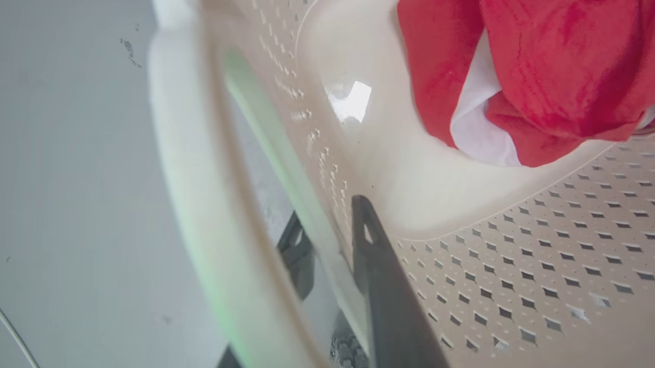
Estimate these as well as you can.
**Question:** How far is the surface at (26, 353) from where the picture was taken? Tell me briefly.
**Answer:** About 46.2 cm.

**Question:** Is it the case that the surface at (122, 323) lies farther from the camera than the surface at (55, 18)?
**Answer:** yes

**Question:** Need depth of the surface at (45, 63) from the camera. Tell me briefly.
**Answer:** The depth is 40.6 cm.

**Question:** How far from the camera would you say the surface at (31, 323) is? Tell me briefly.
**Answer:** Looks like 46.4 cm.

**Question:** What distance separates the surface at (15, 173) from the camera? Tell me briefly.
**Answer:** Its depth is about 43.4 cm.

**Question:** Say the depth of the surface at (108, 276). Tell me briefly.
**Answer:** About 46.3 cm from the camera.

